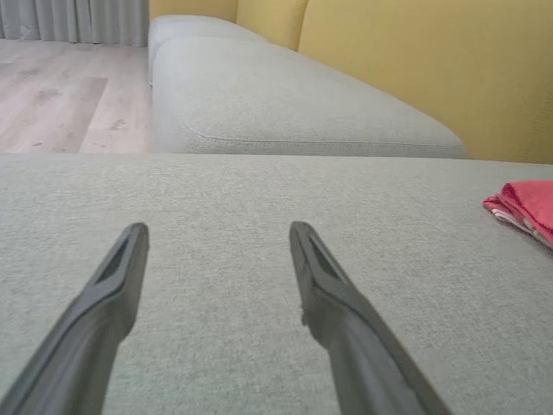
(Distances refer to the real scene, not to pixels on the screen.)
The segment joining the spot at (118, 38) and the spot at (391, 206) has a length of 355.7 centimetres.
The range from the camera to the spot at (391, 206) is 31.2 centimetres.
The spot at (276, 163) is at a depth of 38.2 centimetres.
